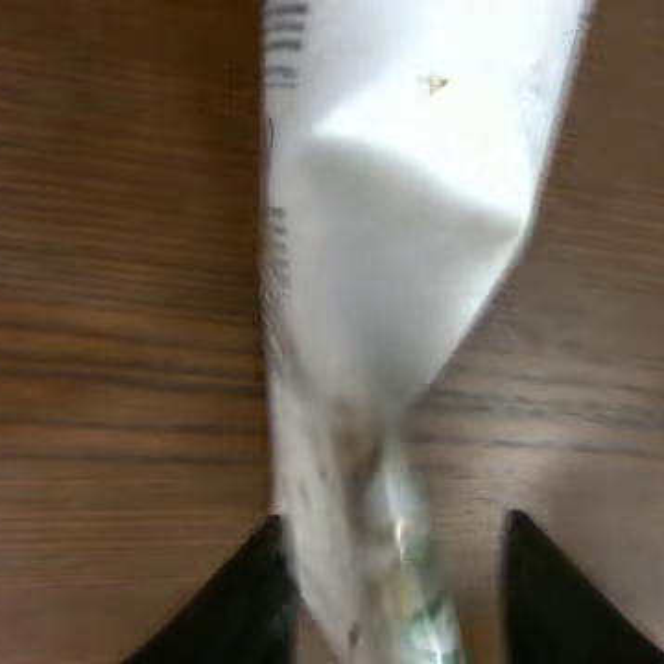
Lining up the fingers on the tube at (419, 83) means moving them 0.004 m to the right and 0.066 m up.
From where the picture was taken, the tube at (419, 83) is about 0.103 m away.
